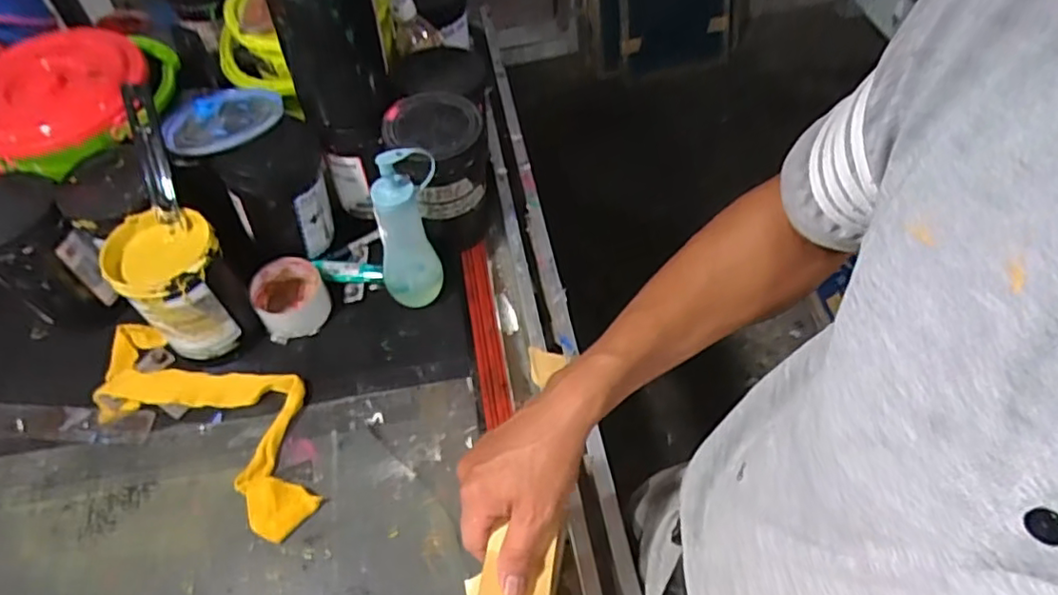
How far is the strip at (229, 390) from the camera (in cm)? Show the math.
Edge pixels: (112, 347), (322, 499)
Real span ≈ 28.3 cm
Span in the image = √((322 − 112)² + (499 − 347)²) = 259 px
Focal length ≈ 620 px
Distance from the camera = focal length × real span / span in the image = 620 × 28.3 / 259 = 67.7 cm
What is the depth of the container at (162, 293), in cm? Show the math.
Edge pixels: (120, 224), (238, 345)
Real span ≈ 18.3 cm
Span in the image = √((238 − 120)² + (345 − 224)²) = 169 px
Distance from the camera = focal length × real span / span in the image = 620 × 18.3 / 169 = 67.1 cm
